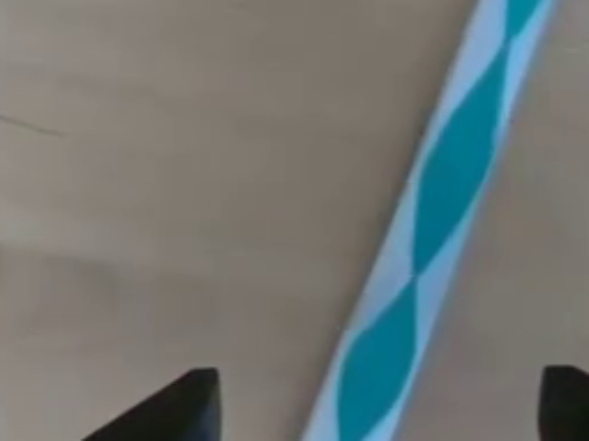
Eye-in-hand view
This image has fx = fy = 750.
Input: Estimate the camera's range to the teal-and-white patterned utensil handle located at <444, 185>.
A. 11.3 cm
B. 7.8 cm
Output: A
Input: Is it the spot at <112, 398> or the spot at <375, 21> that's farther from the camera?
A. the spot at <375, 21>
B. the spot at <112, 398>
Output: B
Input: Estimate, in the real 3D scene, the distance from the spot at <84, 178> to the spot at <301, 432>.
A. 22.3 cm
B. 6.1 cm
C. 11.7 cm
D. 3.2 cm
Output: B
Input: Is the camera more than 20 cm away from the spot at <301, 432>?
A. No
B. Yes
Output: A
